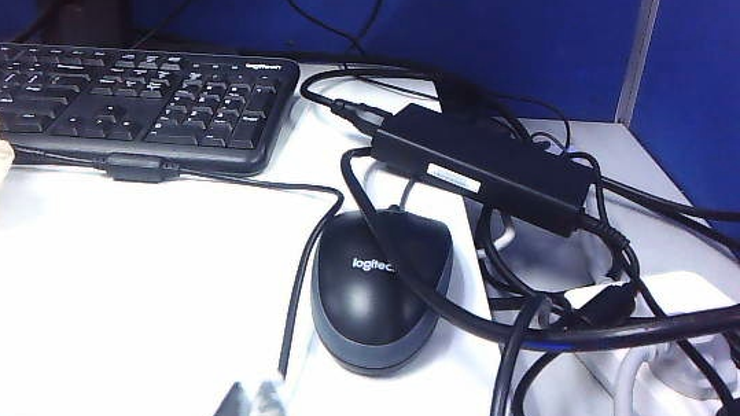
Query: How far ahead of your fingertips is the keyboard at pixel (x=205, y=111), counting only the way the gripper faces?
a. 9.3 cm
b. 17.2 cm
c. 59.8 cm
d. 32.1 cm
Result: d
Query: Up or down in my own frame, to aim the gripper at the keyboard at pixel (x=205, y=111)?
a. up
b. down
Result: b
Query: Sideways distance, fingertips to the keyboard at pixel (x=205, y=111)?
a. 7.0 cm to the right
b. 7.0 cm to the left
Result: b
